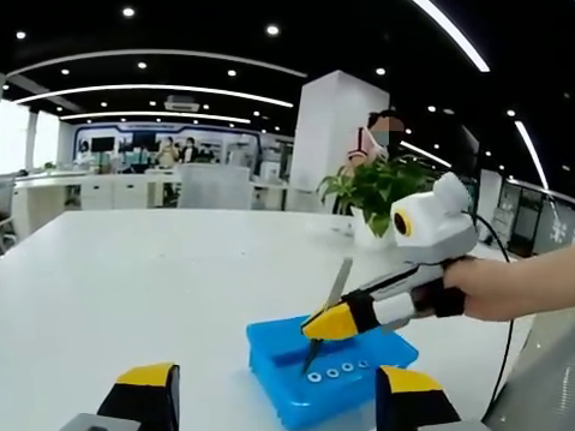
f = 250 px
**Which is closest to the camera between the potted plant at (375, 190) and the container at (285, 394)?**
The container.

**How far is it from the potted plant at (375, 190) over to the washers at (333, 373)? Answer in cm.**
~58.8 cm.

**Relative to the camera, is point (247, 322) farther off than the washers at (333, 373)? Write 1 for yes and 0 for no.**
1

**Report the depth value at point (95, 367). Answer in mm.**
~185 mm.

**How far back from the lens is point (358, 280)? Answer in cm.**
~55.5 cm.

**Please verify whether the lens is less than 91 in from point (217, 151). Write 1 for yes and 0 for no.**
0

